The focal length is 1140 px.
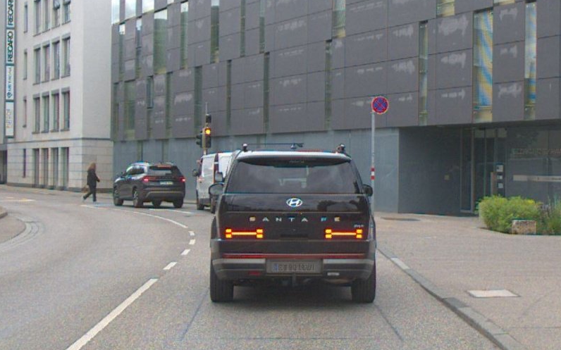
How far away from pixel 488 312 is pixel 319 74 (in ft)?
104

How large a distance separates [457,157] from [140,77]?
28.0 m

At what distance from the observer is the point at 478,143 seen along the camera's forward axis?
39.2 meters

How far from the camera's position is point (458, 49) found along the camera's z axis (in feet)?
114

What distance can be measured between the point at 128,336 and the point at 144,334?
183mm

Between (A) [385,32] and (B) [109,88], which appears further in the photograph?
(B) [109,88]

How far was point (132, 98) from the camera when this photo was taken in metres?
64.2

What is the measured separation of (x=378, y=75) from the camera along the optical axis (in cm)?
3910

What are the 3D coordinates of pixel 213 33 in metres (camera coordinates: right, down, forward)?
(-3.09, -6.27, 52.95)

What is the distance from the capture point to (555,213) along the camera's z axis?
28.6 m

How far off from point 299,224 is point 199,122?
4316cm

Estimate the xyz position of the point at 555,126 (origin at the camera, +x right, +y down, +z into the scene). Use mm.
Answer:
(8532, -1441, 35139)

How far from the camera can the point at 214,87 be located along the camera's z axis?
5252cm

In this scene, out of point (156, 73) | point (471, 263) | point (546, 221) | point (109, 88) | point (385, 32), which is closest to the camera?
point (471, 263)

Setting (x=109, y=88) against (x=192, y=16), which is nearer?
(x=192, y=16)

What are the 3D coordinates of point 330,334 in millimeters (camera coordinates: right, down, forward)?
(455, 1397, 10404)

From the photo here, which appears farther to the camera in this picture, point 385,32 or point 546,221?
point 385,32

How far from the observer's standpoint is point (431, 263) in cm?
1797

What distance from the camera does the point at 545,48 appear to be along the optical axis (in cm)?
3092

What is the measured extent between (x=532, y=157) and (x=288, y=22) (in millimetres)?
13350

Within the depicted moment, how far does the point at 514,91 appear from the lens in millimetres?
32135

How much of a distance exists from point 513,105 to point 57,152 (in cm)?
5246

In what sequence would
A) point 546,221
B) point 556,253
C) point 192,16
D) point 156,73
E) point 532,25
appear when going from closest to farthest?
point 556,253, point 546,221, point 532,25, point 192,16, point 156,73
